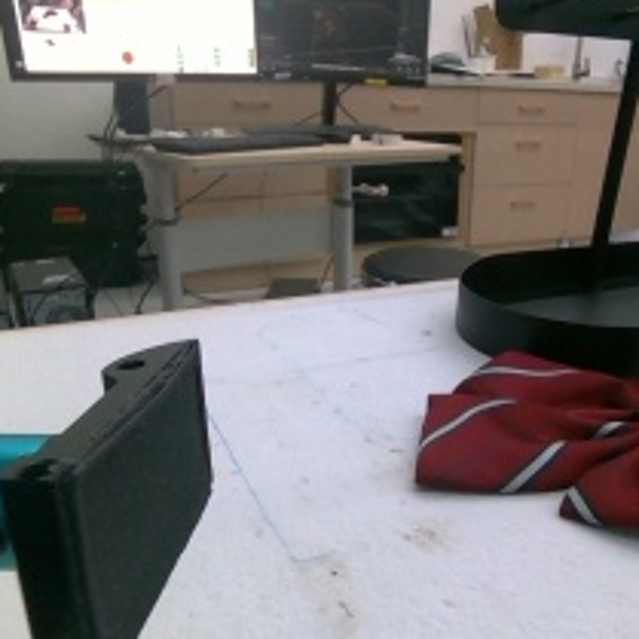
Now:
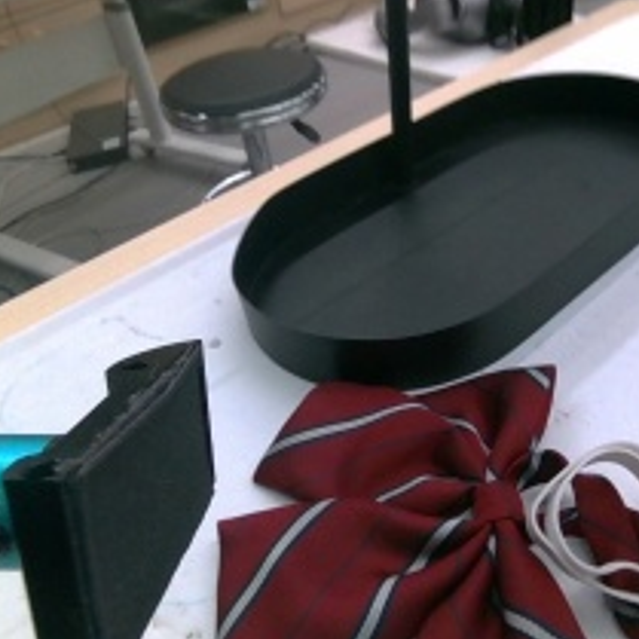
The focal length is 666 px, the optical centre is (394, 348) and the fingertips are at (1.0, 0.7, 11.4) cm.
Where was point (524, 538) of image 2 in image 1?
out of view
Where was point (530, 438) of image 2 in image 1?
out of view
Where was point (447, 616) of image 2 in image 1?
[608, 468]
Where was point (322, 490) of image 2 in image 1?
[508, 399]
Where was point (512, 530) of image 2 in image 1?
out of view
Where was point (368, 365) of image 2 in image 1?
[555, 345]
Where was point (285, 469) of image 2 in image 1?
[480, 384]
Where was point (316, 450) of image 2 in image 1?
[506, 379]
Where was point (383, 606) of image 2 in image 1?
[554, 453]
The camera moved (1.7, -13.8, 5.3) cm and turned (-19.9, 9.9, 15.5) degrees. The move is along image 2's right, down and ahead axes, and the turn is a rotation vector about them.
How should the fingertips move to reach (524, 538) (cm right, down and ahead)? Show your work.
Same point in image 1: out of view, so can't triangulate
Depth by eye ~ 20.5 cm
Right of the camera = (x - centre x) * depth / focal length = (524 - 394) * 20.5 / 666 = 4.0 cm
Down from the camera = (y - centre y) * depth / focal length = (538 - 348) * 20.5 / 666 = 5.8 cm
Offset = (right, down, depth) - fingertips = (4.0, 5.8, 20.5) - (1.0, 0.7, 11.4) = (3.0, 5.1, 9.1) cm
If I closed now, would that point be between the fingertips? no
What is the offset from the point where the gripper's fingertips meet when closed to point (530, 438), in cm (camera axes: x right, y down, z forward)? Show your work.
Same point in image 1: out of view, so can't triangulate
Depth by eye ~ 23.4 cm
Right of the camera = (x - centre x) * depth / focal length = (530 - 394) * 23.4 / 666 = 4.8 cm
Down from the camera = (y - centre y) * depth / focal length = (438 - 348) * 23.4 / 666 = 3.2 cm
Offset = (right, down, depth) - fingertips = (4.8, 3.2, 23.4) - (1.0, 0.7, 11.4) = (3.8, 2.5, 12.0) cm
If I closed now, would that point be between the fingertips? no
